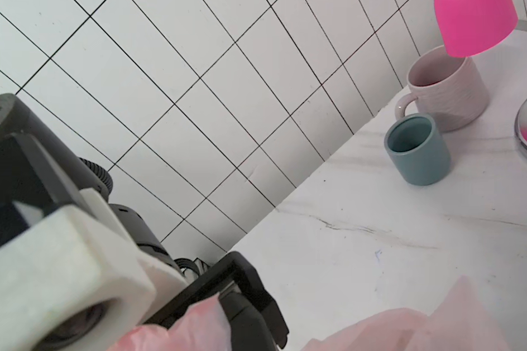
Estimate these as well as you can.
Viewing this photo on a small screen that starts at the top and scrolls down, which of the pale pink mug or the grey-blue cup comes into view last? the grey-blue cup
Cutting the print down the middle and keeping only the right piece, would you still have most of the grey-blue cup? yes
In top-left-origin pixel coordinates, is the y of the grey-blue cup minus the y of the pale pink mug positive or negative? positive
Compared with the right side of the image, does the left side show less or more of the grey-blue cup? less
